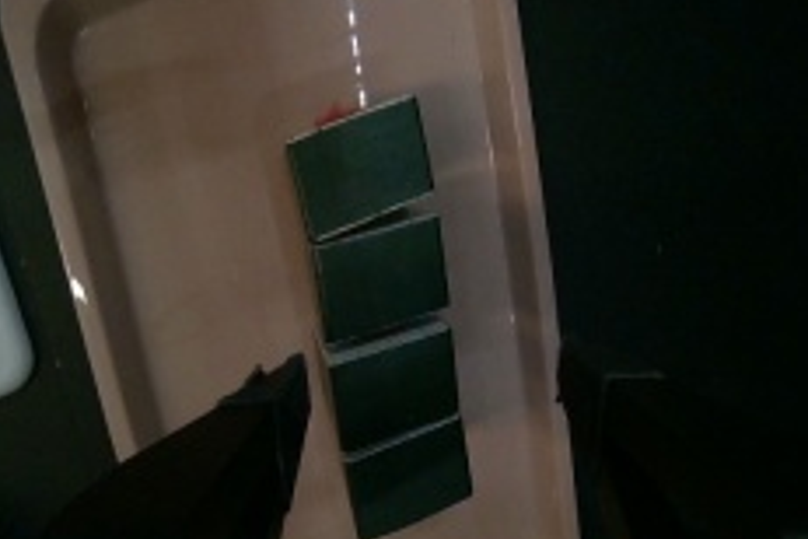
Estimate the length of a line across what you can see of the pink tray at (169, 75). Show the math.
Real span ≈ 15.5 cm
Edge pixels: (91, 353), (544, 232)
Span in pixels = √((544 − 91)² + (353 − 232)²) = 469 px
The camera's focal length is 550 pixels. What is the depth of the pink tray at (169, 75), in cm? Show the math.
Distance from the camera = focal length × real span ÷ span in pixels = 550 × 15.5 ÷ 469 = 18.2 cm
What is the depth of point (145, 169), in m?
0.173
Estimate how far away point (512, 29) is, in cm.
18.5
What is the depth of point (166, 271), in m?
0.179
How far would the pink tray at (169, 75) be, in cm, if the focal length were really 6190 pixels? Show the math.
Distance from the camera = focal length × real span ÷ span in pixels = 6190 × 15.5 ÷ 469 = 204.6 cm
